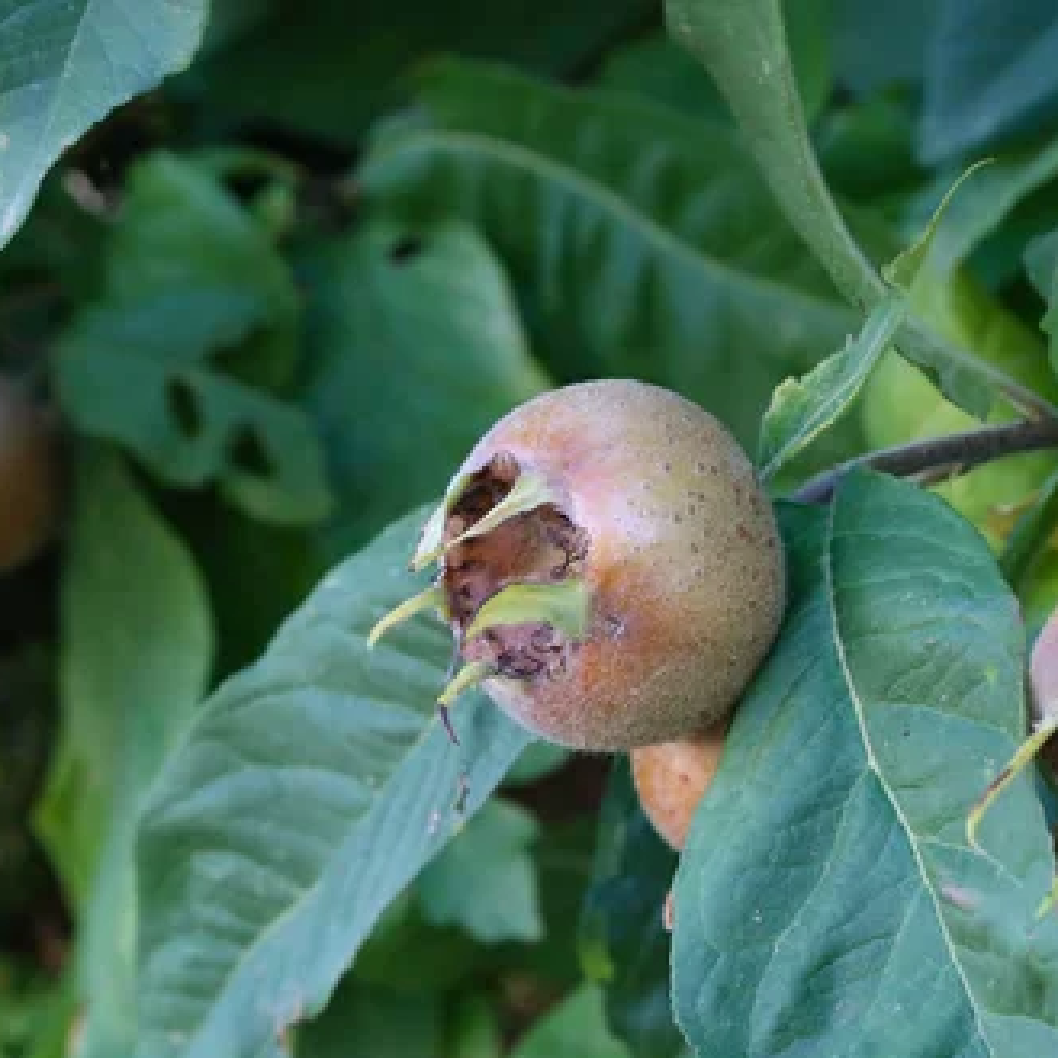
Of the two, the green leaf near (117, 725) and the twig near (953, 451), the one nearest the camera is the twig.
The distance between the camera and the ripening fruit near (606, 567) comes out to 28 centimeters.
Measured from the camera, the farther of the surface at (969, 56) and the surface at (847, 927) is the surface at (969, 56).
